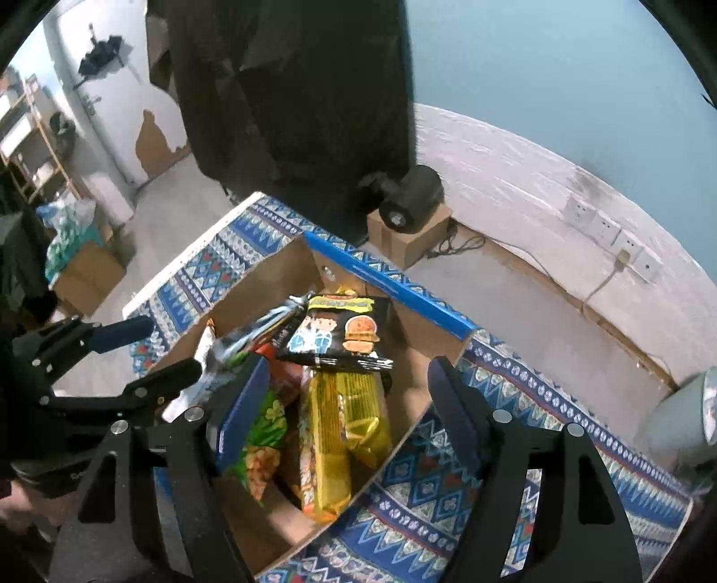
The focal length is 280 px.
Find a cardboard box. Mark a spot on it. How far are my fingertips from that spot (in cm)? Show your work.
Where the fingertips would meet: at (349, 366), depth ≈ 12.9 cm
Cardboard box: at (402, 250), depth ≈ 79.3 cm
Forward = object depth - fingertip depth = 79.3 - 12.9 = 66.4 cm
Right of the fingertips ≈ 15.9 cm
Down from the fingertips ≈ -15.3 cm
Distance = sqrt(forward^2 + right^2 + down^2) = sqrt(66.4^2 + 15.9^2 + (-15.3)^2) = 70.0 cm
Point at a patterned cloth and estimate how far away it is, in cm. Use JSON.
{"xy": [397, 511], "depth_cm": 21.0}
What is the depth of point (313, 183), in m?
0.631
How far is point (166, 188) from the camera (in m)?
1.576
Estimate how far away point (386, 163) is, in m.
0.753
